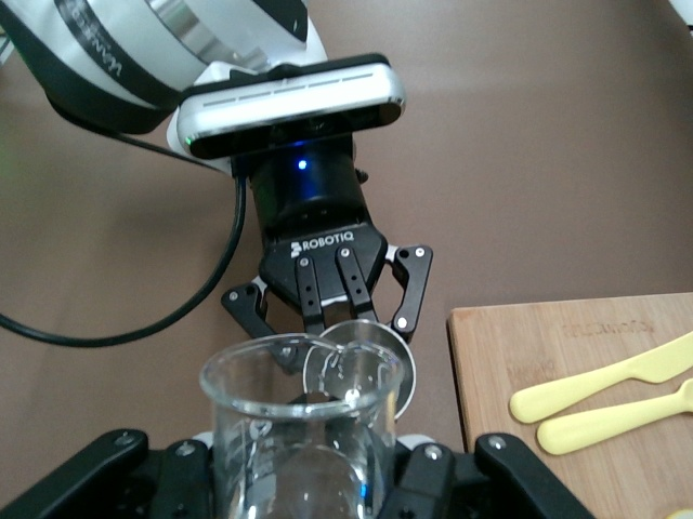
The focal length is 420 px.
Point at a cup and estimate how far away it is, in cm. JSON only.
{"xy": [304, 440], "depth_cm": 10.1}
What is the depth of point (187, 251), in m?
0.417
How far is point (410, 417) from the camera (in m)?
0.322
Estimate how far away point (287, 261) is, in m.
0.237
